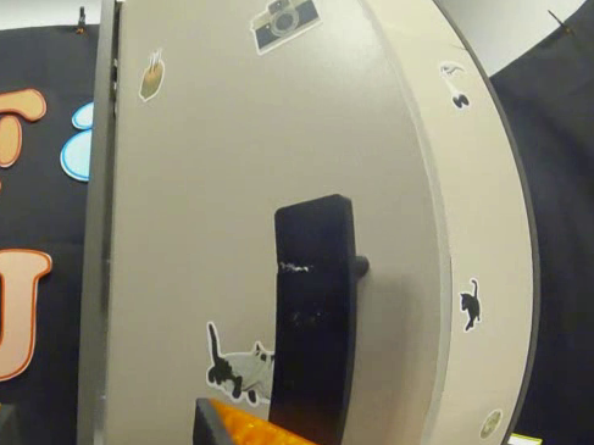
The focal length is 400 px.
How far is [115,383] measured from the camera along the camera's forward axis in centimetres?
26.4

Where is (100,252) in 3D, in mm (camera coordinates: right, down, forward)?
(-155, 28, 282)

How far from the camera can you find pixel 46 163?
2.128 ft

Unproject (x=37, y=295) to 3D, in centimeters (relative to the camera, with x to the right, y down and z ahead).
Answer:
(-47.2, 16.2, 59.6)

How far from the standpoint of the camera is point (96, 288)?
10.88 inches

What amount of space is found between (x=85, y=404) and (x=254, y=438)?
22.4 centimetres

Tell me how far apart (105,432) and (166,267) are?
17.4 centimetres

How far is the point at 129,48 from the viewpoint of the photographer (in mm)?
335

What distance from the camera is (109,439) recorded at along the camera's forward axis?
253 mm

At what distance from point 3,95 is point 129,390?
793 millimetres

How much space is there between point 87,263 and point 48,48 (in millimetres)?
783

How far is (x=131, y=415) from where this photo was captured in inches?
9.86

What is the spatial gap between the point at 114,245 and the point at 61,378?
0.524 meters

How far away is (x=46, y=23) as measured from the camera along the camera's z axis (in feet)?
2.514

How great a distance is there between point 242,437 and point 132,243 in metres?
0.216

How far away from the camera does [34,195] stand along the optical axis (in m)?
0.627

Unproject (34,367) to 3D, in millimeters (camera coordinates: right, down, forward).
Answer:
(-472, 330, 576)

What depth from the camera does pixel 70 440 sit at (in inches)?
22.94
